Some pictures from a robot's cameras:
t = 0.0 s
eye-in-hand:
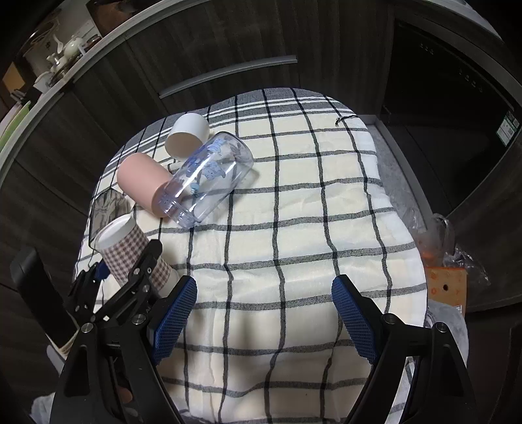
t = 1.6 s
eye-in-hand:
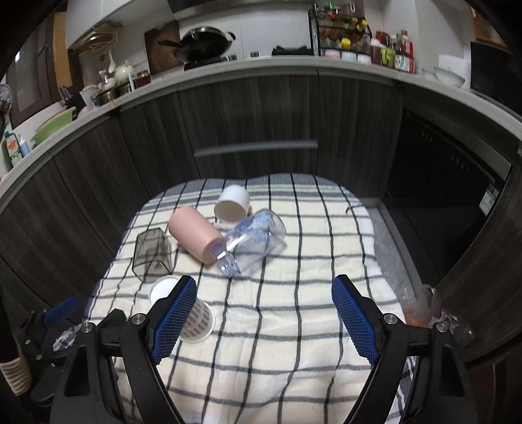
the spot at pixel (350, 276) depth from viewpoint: 30.9cm
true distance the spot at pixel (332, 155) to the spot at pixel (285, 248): 70.1cm
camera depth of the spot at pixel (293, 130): 81.4cm
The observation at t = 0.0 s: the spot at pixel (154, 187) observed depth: 23.0cm
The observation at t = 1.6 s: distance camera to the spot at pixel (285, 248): 36.9cm
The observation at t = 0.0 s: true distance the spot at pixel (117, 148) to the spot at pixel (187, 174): 102.6cm
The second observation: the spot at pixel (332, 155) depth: 88.7cm
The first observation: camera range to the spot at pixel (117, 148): 83.5cm
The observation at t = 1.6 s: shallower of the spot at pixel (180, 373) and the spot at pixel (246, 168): the spot at pixel (180, 373)
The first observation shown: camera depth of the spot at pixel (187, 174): 21.1cm
